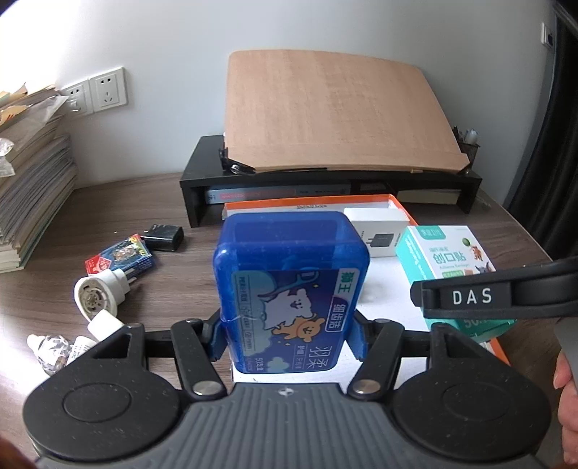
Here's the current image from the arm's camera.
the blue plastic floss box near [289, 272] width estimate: 5 cm
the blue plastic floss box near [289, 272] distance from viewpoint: 9 cm
